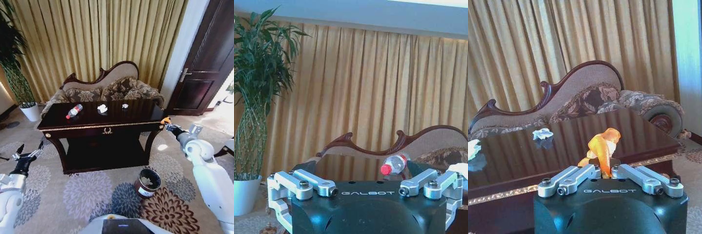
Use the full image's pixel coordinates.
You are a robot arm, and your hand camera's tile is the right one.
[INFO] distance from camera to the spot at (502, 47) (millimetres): 2366
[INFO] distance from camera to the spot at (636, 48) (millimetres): 2524
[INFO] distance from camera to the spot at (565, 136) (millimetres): 661
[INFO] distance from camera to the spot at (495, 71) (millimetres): 2445
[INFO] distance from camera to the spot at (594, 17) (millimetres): 2391
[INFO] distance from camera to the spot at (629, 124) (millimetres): 653
